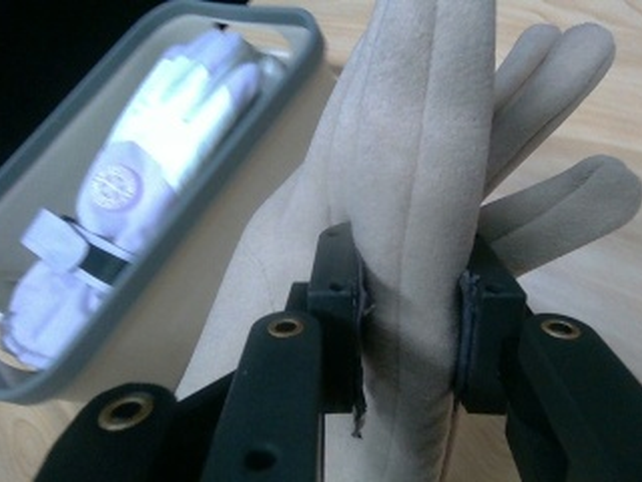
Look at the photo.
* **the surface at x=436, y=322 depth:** 0.084 m.
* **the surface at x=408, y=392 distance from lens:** 0.090 m.
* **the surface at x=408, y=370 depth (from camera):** 0.089 m.
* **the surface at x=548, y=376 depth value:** 0.059 m.
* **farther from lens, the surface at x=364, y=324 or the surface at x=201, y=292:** The surface at x=201, y=292.
